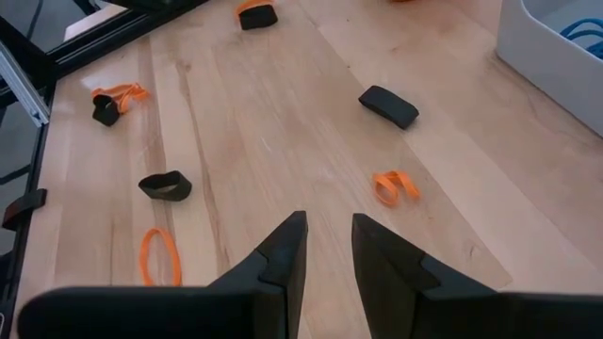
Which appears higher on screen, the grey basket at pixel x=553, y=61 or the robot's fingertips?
the grey basket at pixel x=553, y=61
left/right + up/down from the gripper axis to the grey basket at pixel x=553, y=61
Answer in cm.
right by 18.2, then up by 5.3
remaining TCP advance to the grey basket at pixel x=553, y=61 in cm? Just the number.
15.3
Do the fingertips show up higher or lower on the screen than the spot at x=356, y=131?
lower
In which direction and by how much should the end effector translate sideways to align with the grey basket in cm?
right by 18.2
